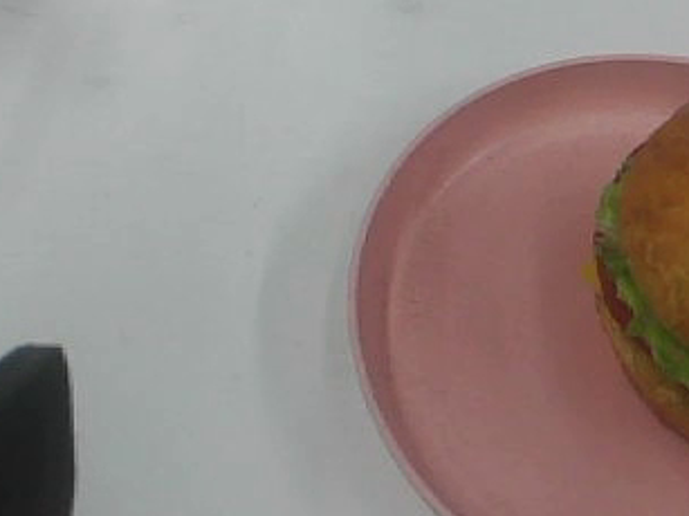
What depth does the camera see pixel [59, 160] at? A rough figure will do. Spell it out. Forty-six centimetres
Pixel [32, 214] — depth? A rough figure will do. Spell it out. Forty-five centimetres
Checking: how far is pixel [236, 337] from my camera right now? A rough figure will do. Spell it out. Forty-one centimetres
Is pixel [537, 220] nearer the camera than pixel [672, 398], or is it the reverse? Pixel [672, 398]
